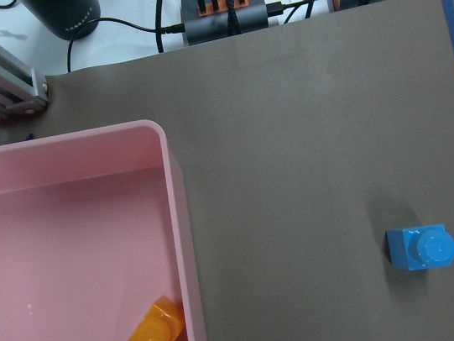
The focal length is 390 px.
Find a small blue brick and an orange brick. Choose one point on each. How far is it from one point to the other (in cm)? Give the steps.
Small blue brick: at (419, 248), depth ≈ 27.8 cm
Orange brick: at (159, 327), depth ≈ 28.3 cm
Difference across the image ≈ 19.6 cm
Depth difference = 28.3 - 27.8 = 0.5 cm
Total distance = sqrt(difference across the image^2 + depth difference^2) = sqrt(19.6^2 + 0.5^2) = 19.6 cm
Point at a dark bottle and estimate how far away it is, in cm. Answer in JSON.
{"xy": [63, 16], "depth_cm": 44.0}
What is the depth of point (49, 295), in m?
0.35
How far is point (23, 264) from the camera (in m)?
0.35
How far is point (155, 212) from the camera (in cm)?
34.9
